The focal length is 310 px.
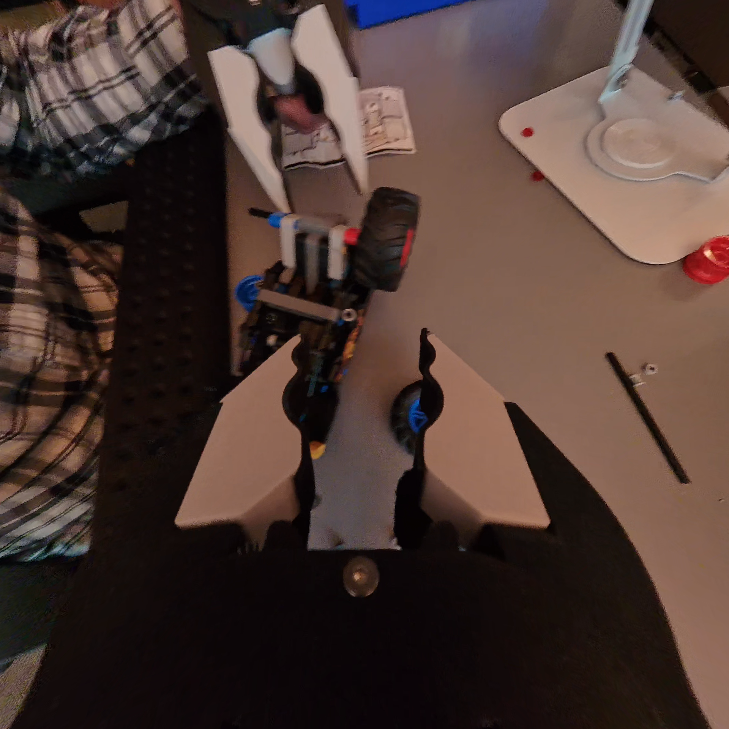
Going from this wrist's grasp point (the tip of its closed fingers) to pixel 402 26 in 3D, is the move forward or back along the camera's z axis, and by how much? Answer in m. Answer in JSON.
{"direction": "forward", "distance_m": 0.249}

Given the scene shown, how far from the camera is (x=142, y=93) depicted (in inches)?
11.45

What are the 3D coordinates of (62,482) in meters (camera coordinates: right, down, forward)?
(-0.279, 0.108, 0.282)

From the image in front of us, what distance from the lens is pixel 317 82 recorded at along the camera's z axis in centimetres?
19.6

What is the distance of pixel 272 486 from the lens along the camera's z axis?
0.067 m

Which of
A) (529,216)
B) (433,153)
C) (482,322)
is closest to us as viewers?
(482,322)

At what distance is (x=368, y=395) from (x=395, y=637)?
19.9 centimetres

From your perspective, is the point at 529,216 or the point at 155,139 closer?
the point at 529,216

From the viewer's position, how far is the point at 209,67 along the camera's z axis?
0.624 ft

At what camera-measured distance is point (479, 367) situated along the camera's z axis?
241 mm

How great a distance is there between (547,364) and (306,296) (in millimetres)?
189

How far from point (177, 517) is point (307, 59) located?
25.3 centimetres

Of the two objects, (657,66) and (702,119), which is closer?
(702,119)

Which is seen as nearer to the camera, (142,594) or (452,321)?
(142,594)

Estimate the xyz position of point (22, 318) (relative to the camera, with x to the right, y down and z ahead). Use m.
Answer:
(-0.271, -0.036, 0.242)

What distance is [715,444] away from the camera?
207 millimetres

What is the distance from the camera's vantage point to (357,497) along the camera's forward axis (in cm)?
21.8

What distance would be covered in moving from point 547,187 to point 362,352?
9.50 inches

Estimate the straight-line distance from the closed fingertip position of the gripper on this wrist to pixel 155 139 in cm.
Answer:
37.5

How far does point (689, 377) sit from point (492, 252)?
17.3 centimetres

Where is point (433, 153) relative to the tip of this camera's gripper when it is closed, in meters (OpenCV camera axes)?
(0.072, -0.207, 0.169)

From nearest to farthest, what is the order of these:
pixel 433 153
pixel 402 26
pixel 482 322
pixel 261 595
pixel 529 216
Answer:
pixel 261 595 → pixel 482 322 → pixel 529 216 → pixel 433 153 → pixel 402 26

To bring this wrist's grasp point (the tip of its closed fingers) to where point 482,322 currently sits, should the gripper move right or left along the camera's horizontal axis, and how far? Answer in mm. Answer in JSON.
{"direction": "right", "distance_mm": 97}

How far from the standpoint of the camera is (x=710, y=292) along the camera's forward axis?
0.243 m

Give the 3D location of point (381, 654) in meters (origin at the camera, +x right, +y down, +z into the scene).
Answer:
(0.002, 0.039, 0.042)

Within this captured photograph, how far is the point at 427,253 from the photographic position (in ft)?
0.921

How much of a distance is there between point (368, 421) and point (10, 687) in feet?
4.244
